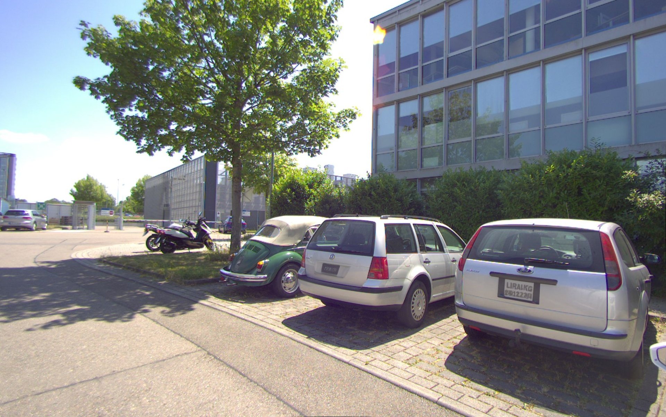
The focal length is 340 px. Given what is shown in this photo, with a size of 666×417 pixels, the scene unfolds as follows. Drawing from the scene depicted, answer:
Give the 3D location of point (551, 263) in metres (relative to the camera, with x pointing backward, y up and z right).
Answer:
(-3.21, -0.48, 2.03)

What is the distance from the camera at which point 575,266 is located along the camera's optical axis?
3.07 meters

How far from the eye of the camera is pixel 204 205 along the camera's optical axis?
4396 cm

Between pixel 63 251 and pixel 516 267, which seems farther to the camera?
pixel 63 251

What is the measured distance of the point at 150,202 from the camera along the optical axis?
64062 mm

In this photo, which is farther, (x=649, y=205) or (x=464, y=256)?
(x=649, y=205)

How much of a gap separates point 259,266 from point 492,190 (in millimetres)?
7096

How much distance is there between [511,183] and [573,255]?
20.7 ft

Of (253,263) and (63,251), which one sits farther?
(63,251)

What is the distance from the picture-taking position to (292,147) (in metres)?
11.6

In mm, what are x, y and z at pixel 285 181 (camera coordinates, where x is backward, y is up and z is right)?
(-14888, 1229, -2179)

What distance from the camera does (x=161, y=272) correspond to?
7.52m

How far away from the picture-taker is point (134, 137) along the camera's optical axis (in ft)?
30.6

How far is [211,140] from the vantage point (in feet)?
37.3

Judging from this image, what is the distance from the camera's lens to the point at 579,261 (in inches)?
127

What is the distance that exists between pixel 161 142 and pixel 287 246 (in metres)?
6.71

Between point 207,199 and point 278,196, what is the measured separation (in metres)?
32.3

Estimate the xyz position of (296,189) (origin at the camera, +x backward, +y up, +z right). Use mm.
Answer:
(-14595, 878, -1686)

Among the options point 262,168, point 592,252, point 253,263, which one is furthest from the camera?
point 262,168

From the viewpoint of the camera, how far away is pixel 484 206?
1003cm

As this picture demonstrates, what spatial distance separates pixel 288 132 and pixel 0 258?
897 centimetres

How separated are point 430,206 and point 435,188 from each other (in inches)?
22.4

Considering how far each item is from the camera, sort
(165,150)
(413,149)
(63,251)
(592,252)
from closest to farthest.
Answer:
(592,252)
(165,150)
(63,251)
(413,149)
